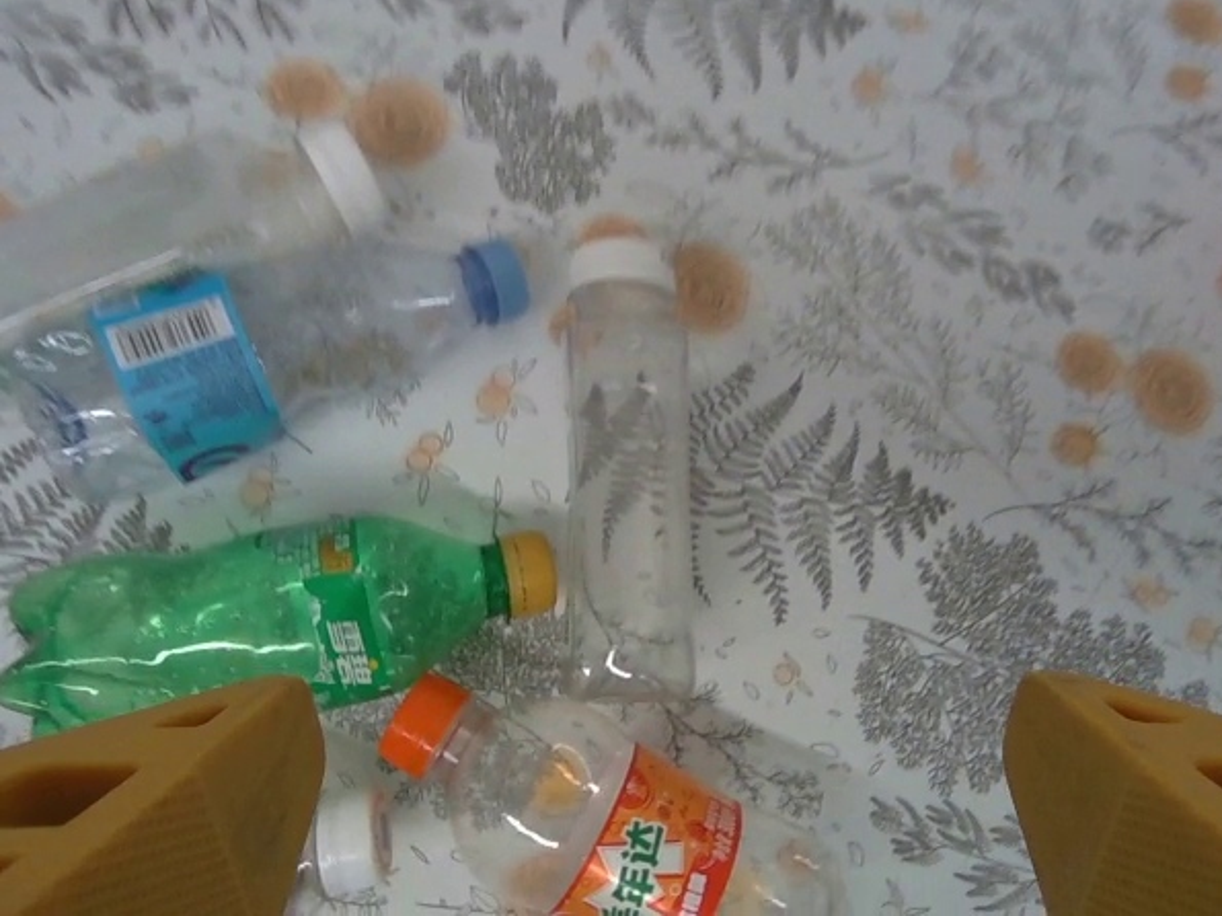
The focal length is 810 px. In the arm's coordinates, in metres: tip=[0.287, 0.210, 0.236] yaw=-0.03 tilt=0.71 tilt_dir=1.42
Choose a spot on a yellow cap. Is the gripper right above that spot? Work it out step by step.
Yellow cap: at (530, 574)
Going straight down, the gripper lands at: (605, 657)
Error right in the image ≈ -0.027 m
Error up in the image ≈ 0.027 m
Image right, in the arm's axes = (cos(yaw), sin(yaw)) = (cos(-0.03), sin(-0.03)) = (1.000, -0.030)
Image up, in the arm's axes = (-sin(yaw), cos(yaw)) = (0.030, 1.000)
Move = error right · image right + error up · image up = -0.027 · (1.000, -0.030) + 0.027 · (0.030, 1.000) = (-0.026, 0.028) m
Goal = tip + move = (0.287, 0.210) + (-0.026, 0.028) = (0.261, 0.238) m
Length of the move = √((-0.026)² + 0.028²) = 0.038 m
Lined up (within 0.02 m)? 0.038 ≥ 0.02, so no
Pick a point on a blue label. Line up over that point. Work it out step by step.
Blue label: at (196, 372)
Going straight down, the gripper lands at: (605, 657)
Error right in the image ≈ -0.126 m
Error up in the image ≈ 0.083 m
Image right, in the arm's axes = (cos(yaw), sin(yaw)) = (cos(-0.03), sin(-0.03)) = (1.000, -0.030)
Image up, in the arm's axes = (-sin(yaw), cos(yaw)) = (0.030, 1.000)
Move = error right · image right + error up · image up = -0.126 · (1.000, -0.030) + 0.083 · (0.030, 1.000) = (-0.124, 0.087) m
Goal = tip + move = (0.287, 0.210) + (-0.124, 0.087) = (0.163, 0.297) m
Length of the move = √((-0.124)² + 0.087²) = 0.151 m
Lined up already (within 0.02 m)? 0.151 ≥ 0.02, so no
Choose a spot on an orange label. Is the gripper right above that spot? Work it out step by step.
Orange label: at (617, 814)
Going straight down, the gripper lands at: (605, 657)
Error right in the image ≈ 0.002 m
Error up in the image ≈ -0.045 m
Image right, in the arm's axes = (cos(yaw), sin(yaw)) = (cos(-0.03), sin(-0.03)) = (1.000, -0.030)
Image up, in the arm's axes = (-sin(yaw), cos(yaw)) = (0.030, 1.000)
Move = error right · image right + error up · image up = 0.002 · (1.000, -0.030) + (-0.045) · (0.030, 1.000) = (0.001, -0.045) m
Goal = tip + move = (0.287, 0.210) + (0.001, -0.045) = (0.288, 0.165) m
Length of the move = √(0.001² + (-0.045)²) = 0.045 m
Lined up (within 0.02 m)? 0.045 ≥ 0.02, so no
